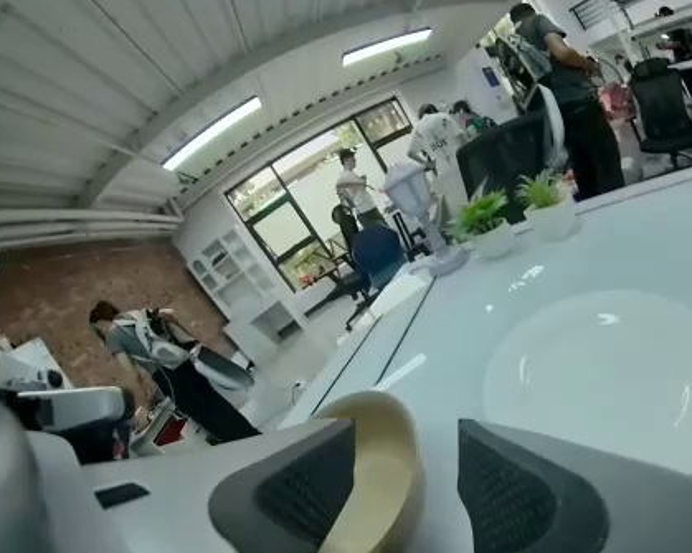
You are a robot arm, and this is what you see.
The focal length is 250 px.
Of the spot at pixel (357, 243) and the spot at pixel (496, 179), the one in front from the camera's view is the spot at pixel (496, 179).
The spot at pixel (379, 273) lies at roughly 2.16 m from the camera.
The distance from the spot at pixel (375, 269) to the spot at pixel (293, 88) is 2.82 m.
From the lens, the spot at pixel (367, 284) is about 2.37 m away.
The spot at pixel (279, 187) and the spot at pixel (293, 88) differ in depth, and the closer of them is the spot at pixel (293, 88).
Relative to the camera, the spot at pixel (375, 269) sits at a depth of 2.16 m.
